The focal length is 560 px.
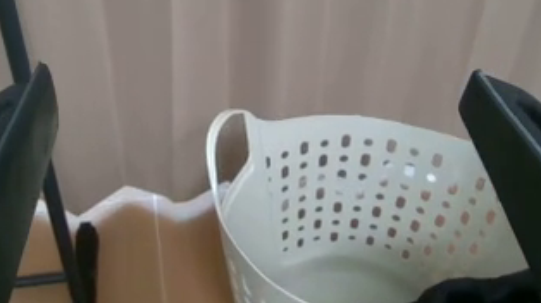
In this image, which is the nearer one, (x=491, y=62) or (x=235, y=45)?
(x=235, y=45)

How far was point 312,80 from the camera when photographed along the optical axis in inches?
39.76

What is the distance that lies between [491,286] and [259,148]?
350 mm

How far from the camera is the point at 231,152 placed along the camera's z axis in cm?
108.5

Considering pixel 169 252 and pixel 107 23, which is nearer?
pixel 107 23

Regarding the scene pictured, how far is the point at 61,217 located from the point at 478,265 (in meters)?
0.60

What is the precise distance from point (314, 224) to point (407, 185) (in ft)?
0.55

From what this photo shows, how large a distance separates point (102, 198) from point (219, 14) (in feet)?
1.45

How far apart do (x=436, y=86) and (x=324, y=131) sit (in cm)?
34.2

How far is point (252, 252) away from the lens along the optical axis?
0.87m

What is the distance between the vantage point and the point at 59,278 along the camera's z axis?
38.32 inches

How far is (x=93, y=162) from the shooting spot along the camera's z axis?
3.355 feet

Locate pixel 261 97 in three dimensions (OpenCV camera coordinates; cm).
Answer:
(-1.7, -9.8, 100.6)

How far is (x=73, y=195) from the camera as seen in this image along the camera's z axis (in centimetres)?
104.0

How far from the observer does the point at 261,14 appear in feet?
2.98

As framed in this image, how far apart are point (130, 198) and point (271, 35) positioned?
1.497ft

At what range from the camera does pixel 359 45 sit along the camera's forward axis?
995mm

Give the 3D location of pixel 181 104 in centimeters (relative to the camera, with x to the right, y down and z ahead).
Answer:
(-15.4, -8.3, 97.0)

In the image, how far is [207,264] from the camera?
1040 millimetres

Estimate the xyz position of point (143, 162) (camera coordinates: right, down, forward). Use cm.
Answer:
(-24.1, 2.1, 106.0)
